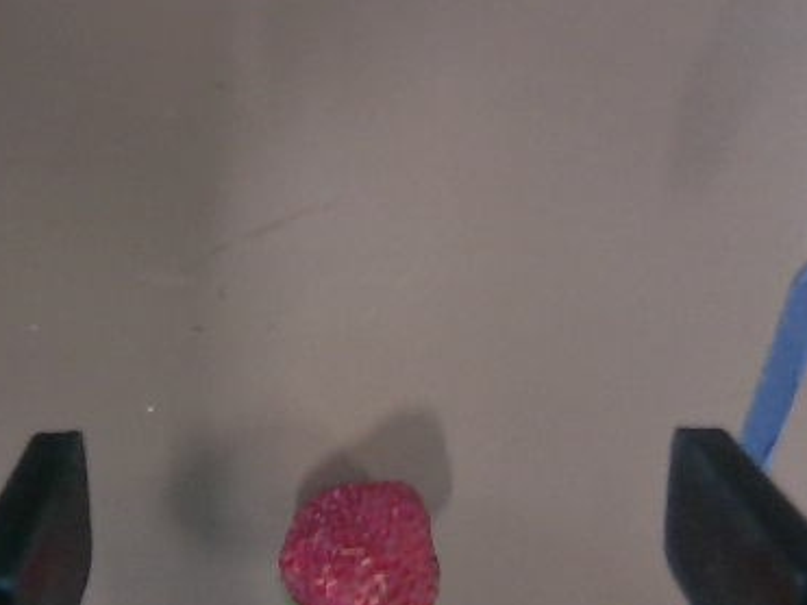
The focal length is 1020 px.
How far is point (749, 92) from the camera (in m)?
0.180
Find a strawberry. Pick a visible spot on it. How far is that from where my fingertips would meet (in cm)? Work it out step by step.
Where the fingertips would meet: at (375, 464), depth ≈ 15.9 cm
Strawberry: at (359, 566), depth ≈ 19.1 cm
Forward = object depth - fingertip depth = 19.1 - 15.9 = 3.2 cm
Right of the fingertips ≈ -0.1 cm
Down from the fingertips ≈ 2.7 cm
Straight-line distance = sqrt(forward^2 + right^2 + down^2) = sqrt(3.2^2 + (-0.1)^2 + 2.7^2) = 4.2 cm
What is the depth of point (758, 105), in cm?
18.1
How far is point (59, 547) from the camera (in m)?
0.129
